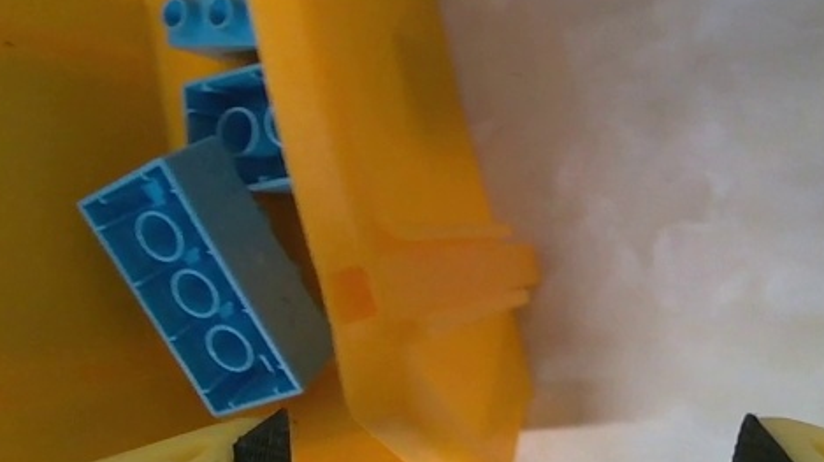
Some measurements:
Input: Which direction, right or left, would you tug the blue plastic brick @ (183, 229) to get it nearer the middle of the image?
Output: right
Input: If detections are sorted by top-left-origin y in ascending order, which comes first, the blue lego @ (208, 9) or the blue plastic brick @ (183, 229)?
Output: the blue lego
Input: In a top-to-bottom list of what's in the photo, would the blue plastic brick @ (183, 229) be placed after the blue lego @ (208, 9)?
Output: yes
